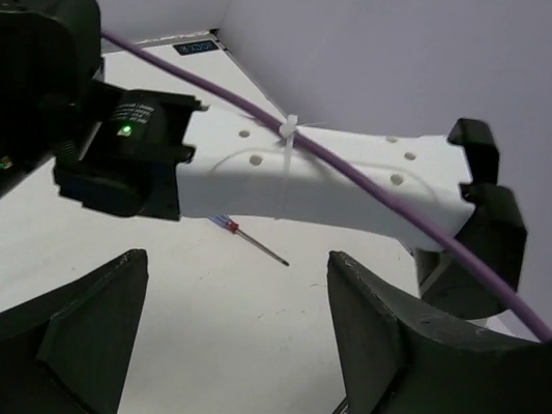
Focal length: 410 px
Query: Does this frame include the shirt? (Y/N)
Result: N
Query: Locate the thin blue-handled screwdriver and estimate the distance from the camera (cm). (Use 'unknown' if it's out of view.)
Result: (248, 239), 63.1 centimetres
